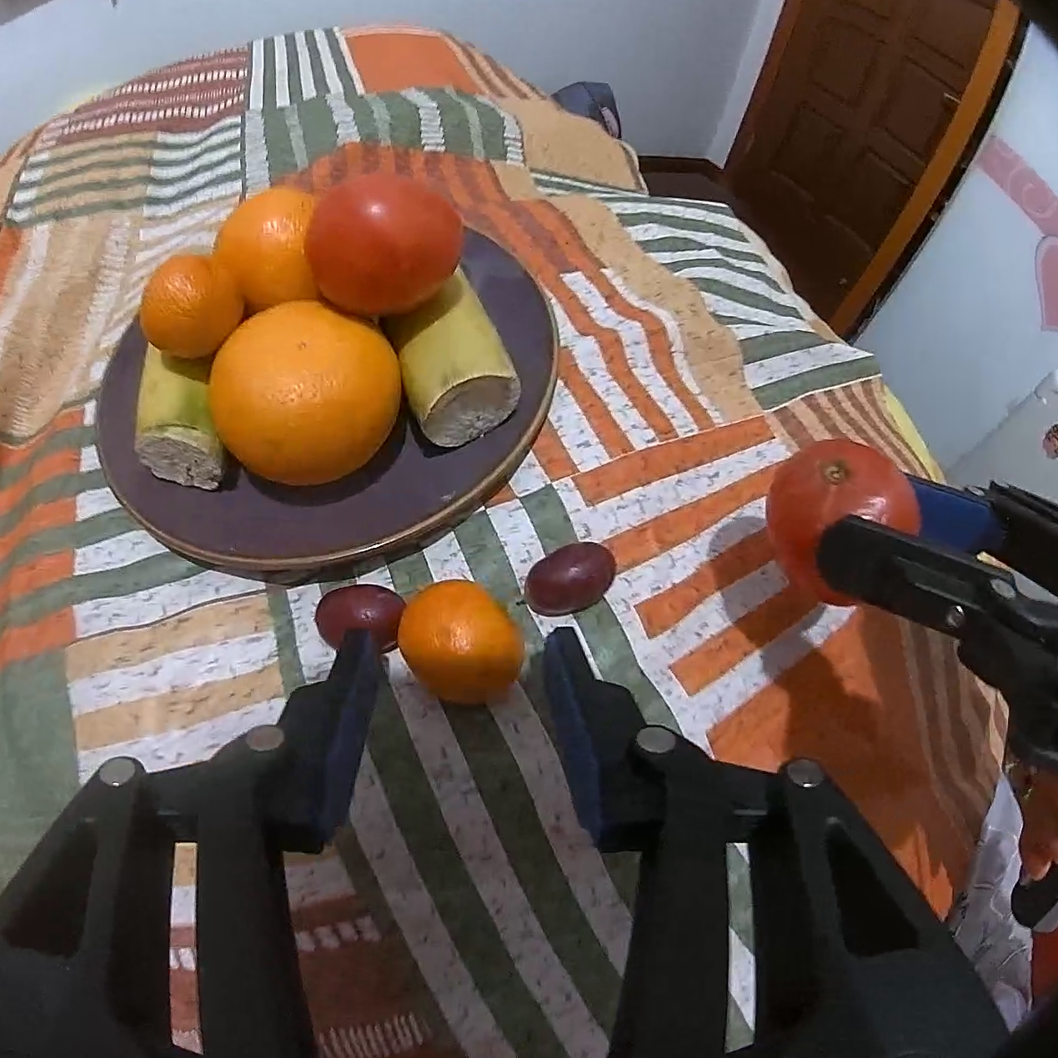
Since the red tomato at (x=829, y=480) won't move, the small orange at (x=459, y=642) must go to the right in the image to meet it.
Left/right direction to push the dark purple plate at (x=251, y=525) to the small orange at (x=459, y=642): right.
Along the image's vertical axis, the red tomato at (x=829, y=480) is displaced from the small orange at (x=459, y=642) in this direction: up.
Pushing the red tomato at (x=829, y=480) to the dark purple plate at (x=251, y=525) moves it, in depth from the camera, farther
